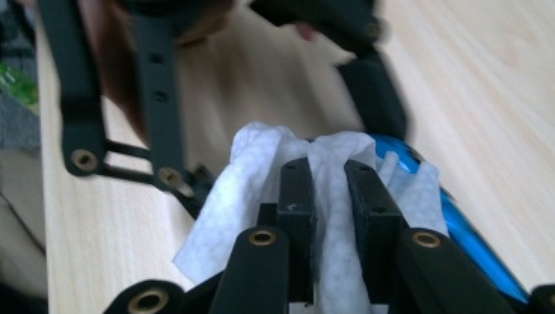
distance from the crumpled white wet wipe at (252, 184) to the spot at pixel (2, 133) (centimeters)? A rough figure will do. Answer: Around 103 centimeters.
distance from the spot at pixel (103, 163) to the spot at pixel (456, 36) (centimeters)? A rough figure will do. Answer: Around 18 centimeters.
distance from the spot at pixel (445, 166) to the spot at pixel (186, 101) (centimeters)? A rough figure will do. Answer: Around 13 centimeters.
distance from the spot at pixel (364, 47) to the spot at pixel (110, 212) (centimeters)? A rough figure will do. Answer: Around 12 centimeters.
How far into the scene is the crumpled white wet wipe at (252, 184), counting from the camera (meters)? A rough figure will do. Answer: About 0.08 meters.
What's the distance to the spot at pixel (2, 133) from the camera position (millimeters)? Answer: Roughly 850 millimeters.
